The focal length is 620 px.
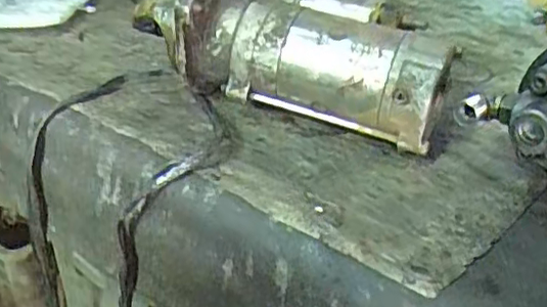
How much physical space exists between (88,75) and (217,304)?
27.2cm

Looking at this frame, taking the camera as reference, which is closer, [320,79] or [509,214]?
[509,214]

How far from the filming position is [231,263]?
39.6 centimetres

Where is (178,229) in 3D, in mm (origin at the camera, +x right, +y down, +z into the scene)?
(-64, 52, 424)

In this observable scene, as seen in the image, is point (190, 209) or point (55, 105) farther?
point (55, 105)

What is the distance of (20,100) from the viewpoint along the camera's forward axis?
542 millimetres

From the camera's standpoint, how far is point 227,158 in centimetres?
44.0

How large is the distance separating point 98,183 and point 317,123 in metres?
0.173

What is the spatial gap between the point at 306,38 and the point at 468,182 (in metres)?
0.161

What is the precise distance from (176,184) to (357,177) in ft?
0.416

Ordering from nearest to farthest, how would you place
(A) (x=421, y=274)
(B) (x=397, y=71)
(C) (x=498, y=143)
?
(A) (x=421, y=274) < (B) (x=397, y=71) < (C) (x=498, y=143)

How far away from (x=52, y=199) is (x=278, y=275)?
0.246m

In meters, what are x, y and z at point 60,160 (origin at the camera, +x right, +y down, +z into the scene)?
(-0.169, 0.005, 0.504)

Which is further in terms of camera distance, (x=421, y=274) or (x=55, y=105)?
(x=55, y=105)

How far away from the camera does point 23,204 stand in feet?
1.806

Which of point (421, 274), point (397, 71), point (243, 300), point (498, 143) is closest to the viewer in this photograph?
point (421, 274)

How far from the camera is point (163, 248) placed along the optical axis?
43.5 cm

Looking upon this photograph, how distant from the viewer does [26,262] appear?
0.789 metres

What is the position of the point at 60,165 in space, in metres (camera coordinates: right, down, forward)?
(-0.170, 0.009, 0.505)

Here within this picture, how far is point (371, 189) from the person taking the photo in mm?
426

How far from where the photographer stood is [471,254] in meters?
0.366

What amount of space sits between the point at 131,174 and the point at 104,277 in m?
0.128

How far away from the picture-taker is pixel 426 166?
452 millimetres
